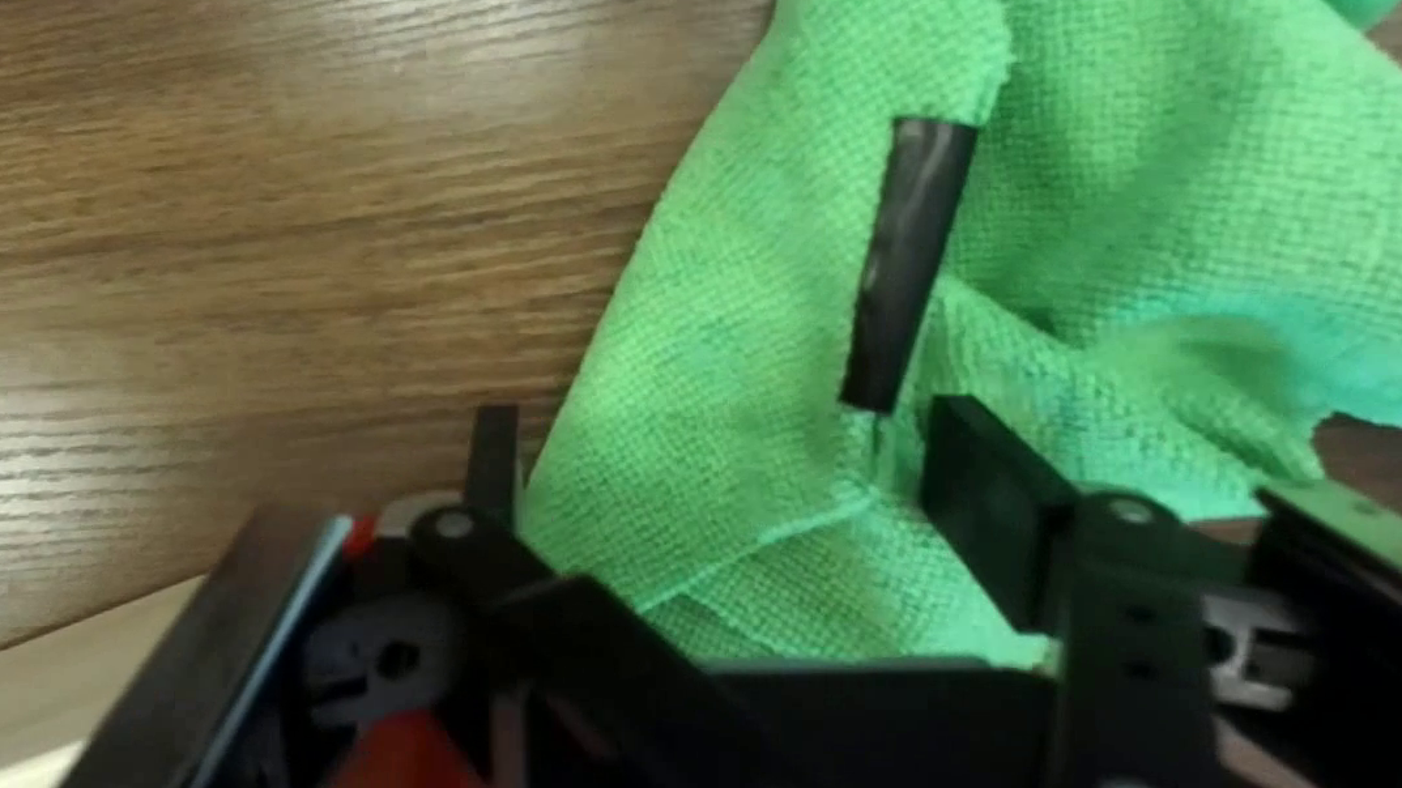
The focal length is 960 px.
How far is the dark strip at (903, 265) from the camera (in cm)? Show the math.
Actual span ≈ 1.3 cm
Edges: (866, 257), (938, 273)
Span in the image = √((938 − 866)² + (273 − 257)²) = 74 px
Distance from the camera = focal length × actual span / span in the image = 960 × 1.3 / 74 = 16.9 cm
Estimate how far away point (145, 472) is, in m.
0.245
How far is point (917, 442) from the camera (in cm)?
18.0
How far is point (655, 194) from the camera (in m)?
0.214
